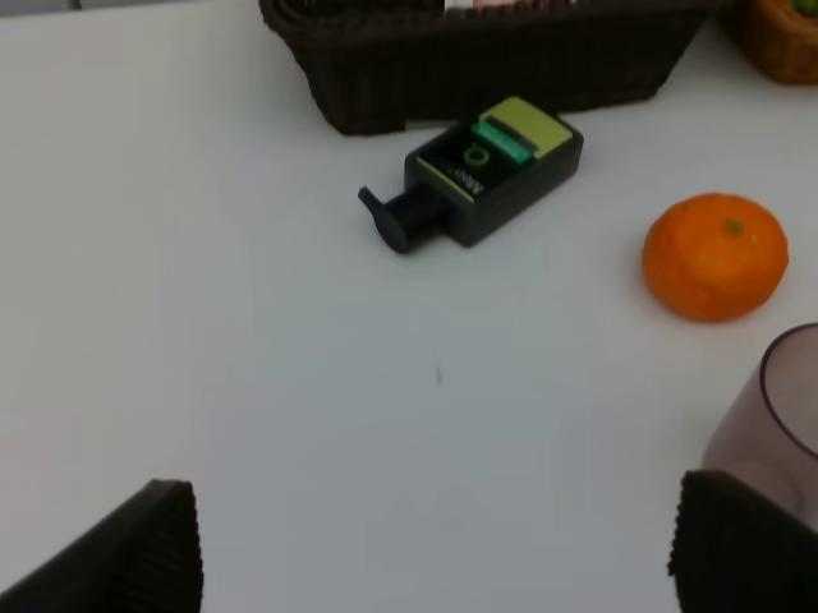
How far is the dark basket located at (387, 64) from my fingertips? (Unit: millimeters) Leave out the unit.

392

